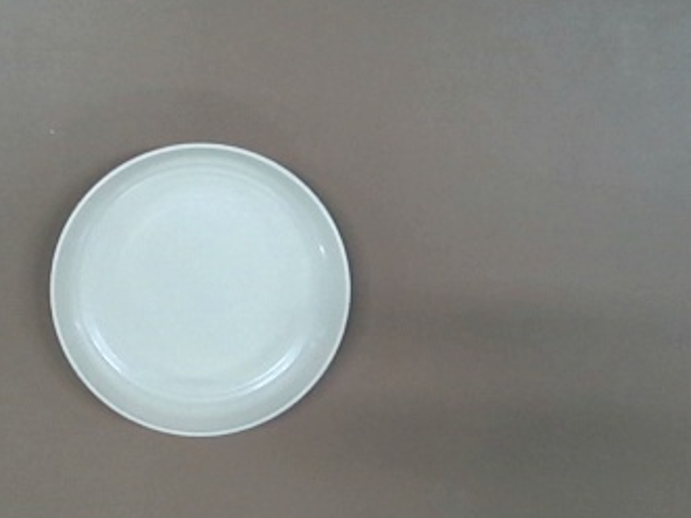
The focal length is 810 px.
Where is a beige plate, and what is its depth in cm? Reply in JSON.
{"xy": [199, 293], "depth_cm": 55.5}
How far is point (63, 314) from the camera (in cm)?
53.9
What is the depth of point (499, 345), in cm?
57.6
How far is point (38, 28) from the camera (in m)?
0.52
